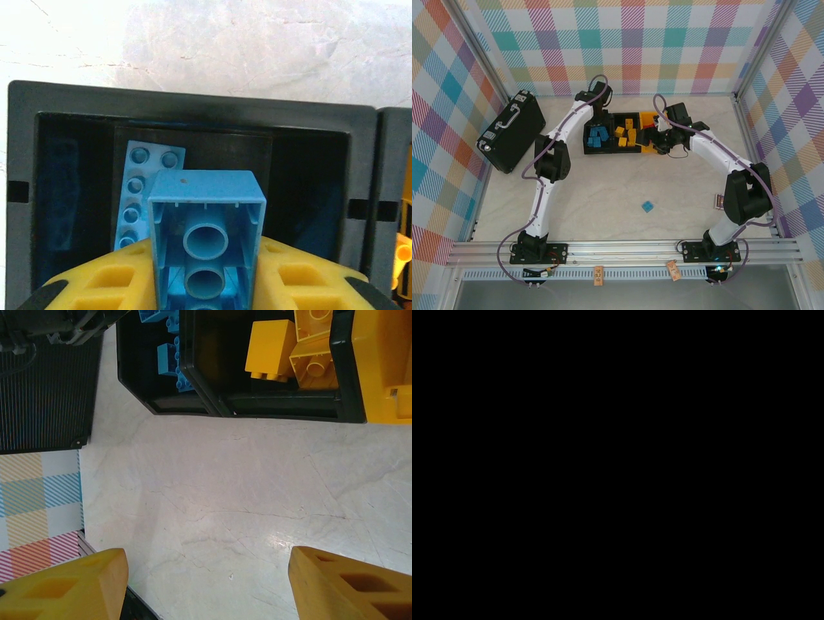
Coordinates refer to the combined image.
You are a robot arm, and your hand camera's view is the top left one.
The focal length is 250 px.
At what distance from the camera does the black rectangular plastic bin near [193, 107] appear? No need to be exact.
8 centimeters.

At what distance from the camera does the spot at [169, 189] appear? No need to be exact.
7 centimeters.

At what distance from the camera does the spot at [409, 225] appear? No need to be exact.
16 centimeters.

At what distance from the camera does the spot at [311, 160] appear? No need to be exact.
11 centimeters.

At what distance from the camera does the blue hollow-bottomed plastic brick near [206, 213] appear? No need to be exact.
7 centimeters.

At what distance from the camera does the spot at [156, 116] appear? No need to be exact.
8 centimeters.

